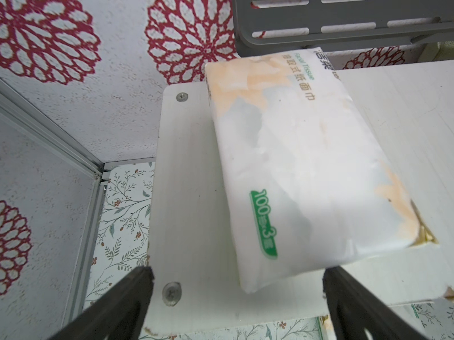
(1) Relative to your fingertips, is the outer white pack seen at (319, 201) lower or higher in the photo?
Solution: In the photo, the outer white pack seen at (319, 201) appears higher than the fingertips.
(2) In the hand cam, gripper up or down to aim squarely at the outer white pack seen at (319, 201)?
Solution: Shift up.
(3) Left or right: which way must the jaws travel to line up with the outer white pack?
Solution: Right, judging by the image.
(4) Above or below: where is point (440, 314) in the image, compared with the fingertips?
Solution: In the image, point (440, 314) is below the fingertips.
